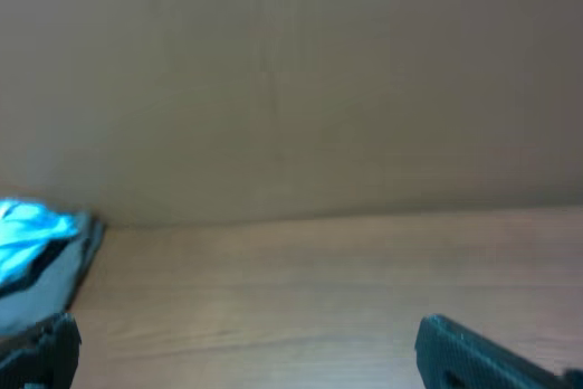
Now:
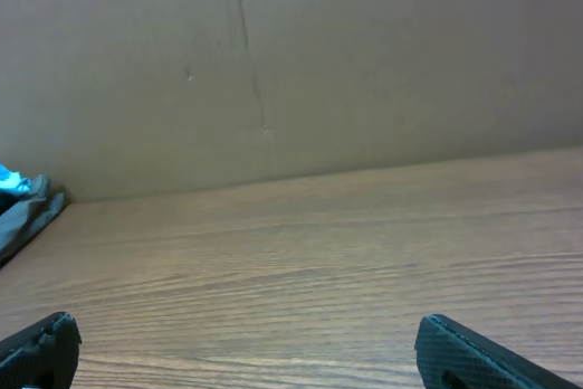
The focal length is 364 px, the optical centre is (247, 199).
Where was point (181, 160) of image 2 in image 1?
[209, 203]
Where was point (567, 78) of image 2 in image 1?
[547, 159]
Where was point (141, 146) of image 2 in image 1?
[173, 192]
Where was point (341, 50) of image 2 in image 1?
[356, 131]
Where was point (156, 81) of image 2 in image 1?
[189, 145]
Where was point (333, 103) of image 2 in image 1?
[346, 168]
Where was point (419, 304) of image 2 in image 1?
[409, 378]
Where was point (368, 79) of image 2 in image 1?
[378, 152]
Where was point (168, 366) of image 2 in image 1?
out of view
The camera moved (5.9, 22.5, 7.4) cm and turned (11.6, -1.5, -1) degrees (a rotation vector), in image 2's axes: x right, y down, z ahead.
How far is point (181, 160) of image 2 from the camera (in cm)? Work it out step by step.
In image 1: (209, 203)
Lens distortion: small
With the camera's turn undone = (209, 203) rotated by (-11.6, 1.5, 1) degrees = (217, 277)
Parallax in y = 277 − 160 = 117 px
Pixels from centre = 277 − 199 = 78 px
Depth = (focal length × move down − pixels from centre × move ahead) / parallax = (364 × 22.5 − 78 × 7.4) / 117 = (8190 − 577.2) / 117 = 7612.8 / 117 = 65.1 cm
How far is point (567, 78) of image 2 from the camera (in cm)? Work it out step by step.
In image 1: (547, 159)
Lens distortion: small
With the camera's turn undone = (547, 159) rotated by (-11.6, 1.5, 1) degrees = (563, 238)
Parallax in y = 238 − 78 = 160 px
Pixels from centre = 238 − 199 = 39 px
Depth = (focal length × move down − pixels from centre × move ahead) / parallax = (364 × 22.5 − 39 × 7.4) / 160 = (8190 − 288.6) / 160 = 7901.4 / 160 = 49.4 cm
